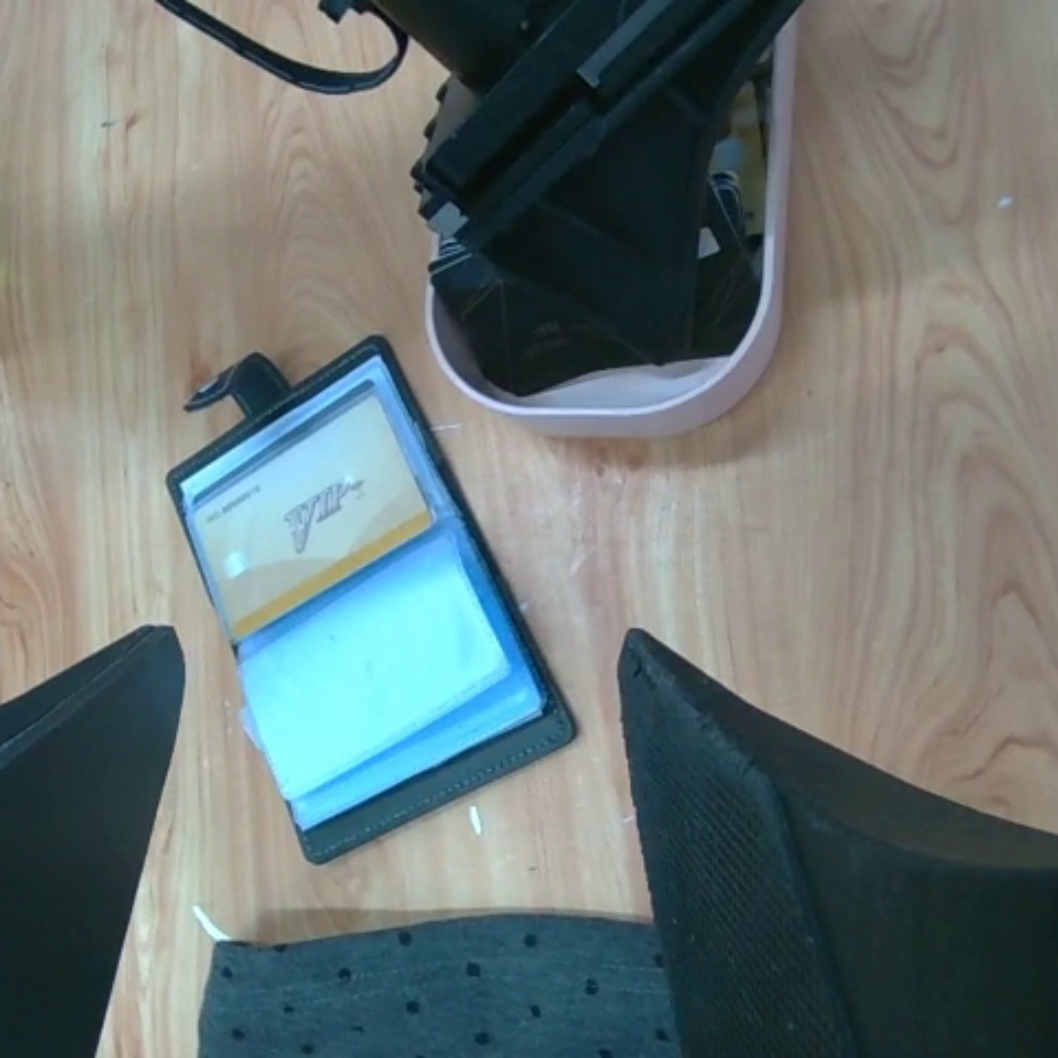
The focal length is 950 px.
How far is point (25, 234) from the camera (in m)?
0.432
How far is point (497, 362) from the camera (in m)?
0.307
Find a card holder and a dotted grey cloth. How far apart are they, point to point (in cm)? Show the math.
Card holder: at (400, 693), depth ≈ 30.2 cm
Dotted grey cloth: at (492, 981), depth ≈ 29.3 cm
Gap across the image ≈ 9.3 cm
Depth gap = 30.2 − 29.3 = 0.9 cm
Total distance = √(gap across the image² + depth gap²) = √(9.3² + 0.9²) = 9.3 cm
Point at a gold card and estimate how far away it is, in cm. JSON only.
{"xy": [322, 505], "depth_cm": 33.3}
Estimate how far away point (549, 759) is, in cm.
30.0
